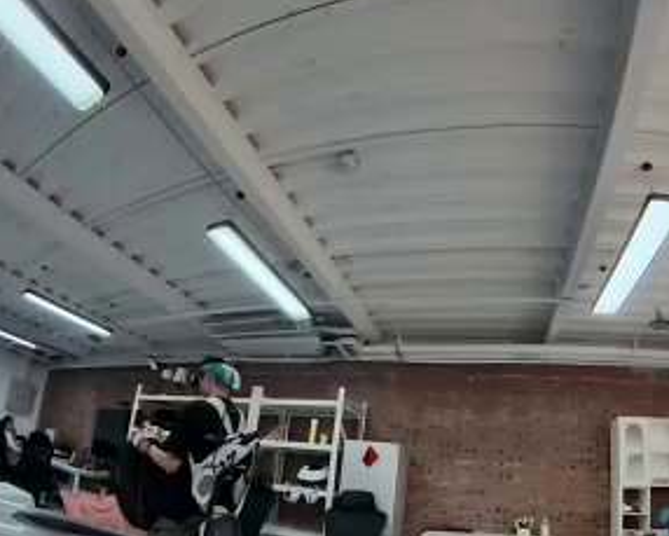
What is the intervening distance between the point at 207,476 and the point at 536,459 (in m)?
2.817

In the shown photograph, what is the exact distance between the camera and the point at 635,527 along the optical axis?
170.9cm

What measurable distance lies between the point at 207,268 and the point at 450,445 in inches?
112.95

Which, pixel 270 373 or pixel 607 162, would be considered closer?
pixel 607 162

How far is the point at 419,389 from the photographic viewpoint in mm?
3425

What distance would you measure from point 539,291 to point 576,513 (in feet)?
6.905

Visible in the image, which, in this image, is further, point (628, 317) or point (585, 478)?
point (628, 317)

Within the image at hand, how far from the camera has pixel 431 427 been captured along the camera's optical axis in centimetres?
314.4

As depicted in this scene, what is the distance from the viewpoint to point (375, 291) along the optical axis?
3.271 metres

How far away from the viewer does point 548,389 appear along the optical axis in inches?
113.77

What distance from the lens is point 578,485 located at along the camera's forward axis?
2.239m

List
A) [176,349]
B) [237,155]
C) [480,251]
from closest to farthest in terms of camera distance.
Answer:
[237,155] < [480,251] < [176,349]

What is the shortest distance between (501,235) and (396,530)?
2.562 metres

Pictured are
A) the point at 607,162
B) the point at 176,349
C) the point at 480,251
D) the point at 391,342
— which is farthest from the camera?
the point at 176,349

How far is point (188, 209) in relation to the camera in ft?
9.036

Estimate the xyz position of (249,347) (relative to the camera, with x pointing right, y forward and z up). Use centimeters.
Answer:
(-102.1, 418.1, -88.5)

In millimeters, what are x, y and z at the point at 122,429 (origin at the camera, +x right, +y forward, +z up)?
(-2873, 4171, -1846)

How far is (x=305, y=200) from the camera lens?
8.202ft

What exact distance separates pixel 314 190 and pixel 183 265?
66.26 inches

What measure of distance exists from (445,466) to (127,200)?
353.6 cm

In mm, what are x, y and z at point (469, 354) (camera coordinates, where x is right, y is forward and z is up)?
(1267, 3135, -781)

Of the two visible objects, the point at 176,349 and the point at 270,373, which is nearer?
the point at 270,373

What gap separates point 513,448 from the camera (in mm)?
2701
